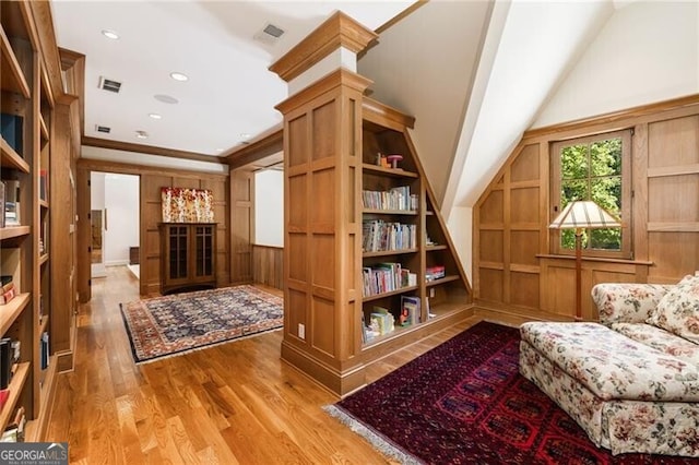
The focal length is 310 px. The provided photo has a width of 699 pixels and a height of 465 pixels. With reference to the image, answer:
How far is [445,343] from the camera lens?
3166 mm

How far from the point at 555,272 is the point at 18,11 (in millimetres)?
4586

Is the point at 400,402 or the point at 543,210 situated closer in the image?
the point at 400,402

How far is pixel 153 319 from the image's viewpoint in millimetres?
3912

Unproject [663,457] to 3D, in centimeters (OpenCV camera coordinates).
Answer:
(162, 116, 160)

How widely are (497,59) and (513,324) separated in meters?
2.91

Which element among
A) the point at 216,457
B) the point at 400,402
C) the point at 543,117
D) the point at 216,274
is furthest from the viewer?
the point at 216,274

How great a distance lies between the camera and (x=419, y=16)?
2391 millimetres

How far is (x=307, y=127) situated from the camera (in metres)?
2.53

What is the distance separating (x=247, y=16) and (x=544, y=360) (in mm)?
3127

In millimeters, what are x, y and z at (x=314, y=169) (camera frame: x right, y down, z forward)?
(-281, -497, 2461)

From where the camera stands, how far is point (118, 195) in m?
9.40

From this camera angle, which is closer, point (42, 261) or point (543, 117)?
point (42, 261)

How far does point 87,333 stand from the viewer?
3422 mm

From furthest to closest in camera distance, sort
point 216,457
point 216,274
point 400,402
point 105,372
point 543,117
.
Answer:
point 216,274, point 543,117, point 105,372, point 400,402, point 216,457

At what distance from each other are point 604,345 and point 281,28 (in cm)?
303

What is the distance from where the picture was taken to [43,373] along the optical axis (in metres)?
2.16

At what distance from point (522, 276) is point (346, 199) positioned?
8.93 ft

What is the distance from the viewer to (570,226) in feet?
8.92

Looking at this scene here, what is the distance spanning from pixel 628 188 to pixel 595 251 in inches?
27.6

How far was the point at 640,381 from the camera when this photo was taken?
161 cm

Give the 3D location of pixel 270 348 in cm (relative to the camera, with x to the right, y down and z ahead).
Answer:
(-78, 114, 305)

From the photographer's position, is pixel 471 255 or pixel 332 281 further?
pixel 471 255
